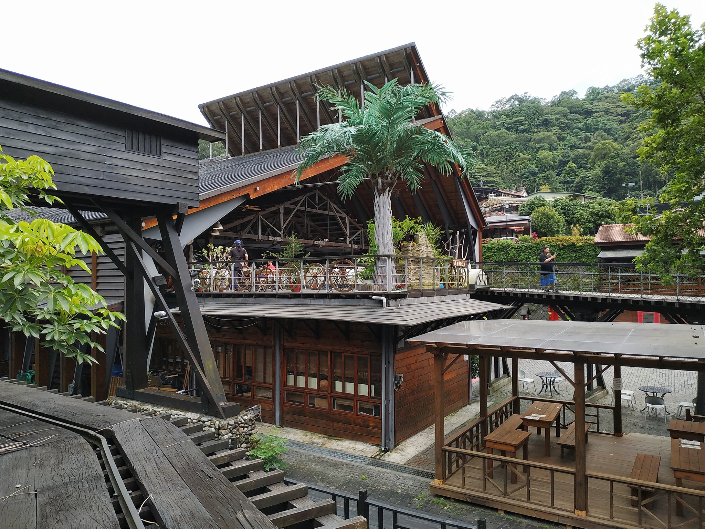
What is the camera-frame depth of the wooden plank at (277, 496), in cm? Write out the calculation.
Edges: (253, 503), (307, 488)
Actual span parallel to the image plane: about 32.7 cm
Span in the image = sqrt((307 - 253)^2 + (503 - 488)^2) = 56 px
Focal length: about 460 px
Depth = focal length * actual span / span in the image = 460 * 32.7 / 56 = 268.6 cm
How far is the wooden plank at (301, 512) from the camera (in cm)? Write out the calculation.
Edges: (271, 521), (335, 503)
Actual span parallel to the image plane: about 35.8 cm
Span in the image = sqrt((335 - 271)^2 + (521 - 503)^2) = 66 px
Depth = focal length * actual span / span in the image = 460 * 35.8 / 66 = 249.5 cm
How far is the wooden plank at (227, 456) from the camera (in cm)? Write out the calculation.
Edges: (209, 460), (246, 451)
Actual span parallel to the image plane: about 25.6 cm
Span in the image = sqrt((246 - 209)^2 + (460 - 451)^2) = 38 px
Depth = focal length * actual span / span in the image = 460 * 25.6 / 38 = 309.9 cm
